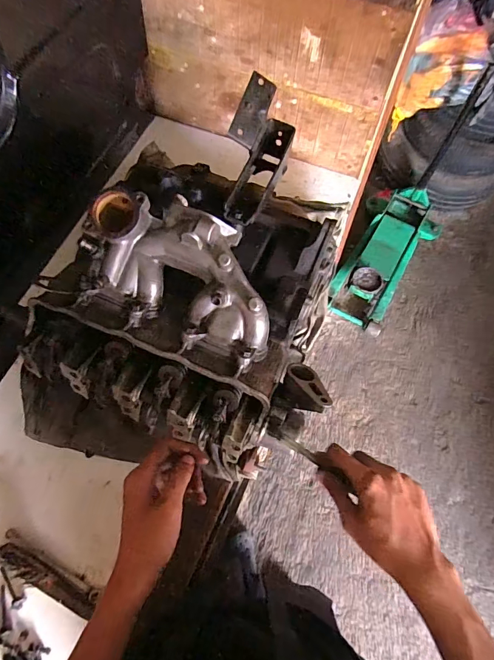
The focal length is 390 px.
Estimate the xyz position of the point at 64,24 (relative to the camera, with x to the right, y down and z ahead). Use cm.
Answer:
(-29.8, -49.7, 64.4)

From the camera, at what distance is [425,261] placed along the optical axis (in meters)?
1.63

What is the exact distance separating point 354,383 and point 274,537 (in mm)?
585

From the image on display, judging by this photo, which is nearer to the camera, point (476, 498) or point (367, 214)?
point (476, 498)

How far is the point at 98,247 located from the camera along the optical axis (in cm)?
46.9

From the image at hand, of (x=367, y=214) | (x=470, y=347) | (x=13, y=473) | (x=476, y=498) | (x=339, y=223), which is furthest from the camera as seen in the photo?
(x=367, y=214)

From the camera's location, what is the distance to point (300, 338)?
761mm

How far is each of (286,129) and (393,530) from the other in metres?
0.59

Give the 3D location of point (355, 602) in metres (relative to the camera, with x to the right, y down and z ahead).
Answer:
(0.324, 0.811, 1.175)

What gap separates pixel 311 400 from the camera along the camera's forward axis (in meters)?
0.46

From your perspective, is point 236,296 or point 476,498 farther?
point 476,498

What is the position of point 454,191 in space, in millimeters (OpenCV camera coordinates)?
(836, -555, 1586)

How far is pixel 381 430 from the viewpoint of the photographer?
4.438ft

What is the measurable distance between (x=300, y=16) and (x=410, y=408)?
1.19 meters

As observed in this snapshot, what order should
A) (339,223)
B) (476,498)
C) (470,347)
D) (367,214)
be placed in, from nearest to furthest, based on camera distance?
(339,223)
(476,498)
(470,347)
(367,214)

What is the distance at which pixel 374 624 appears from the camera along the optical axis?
45.38 inches

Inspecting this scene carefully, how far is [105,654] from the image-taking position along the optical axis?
1.049 feet

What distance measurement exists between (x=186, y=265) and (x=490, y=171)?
1.55 m

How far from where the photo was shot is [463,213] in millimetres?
1665

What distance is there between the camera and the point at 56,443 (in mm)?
665

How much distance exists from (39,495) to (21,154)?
57.1 centimetres

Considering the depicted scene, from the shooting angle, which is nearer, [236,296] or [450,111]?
[236,296]

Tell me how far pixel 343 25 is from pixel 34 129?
1.866 feet
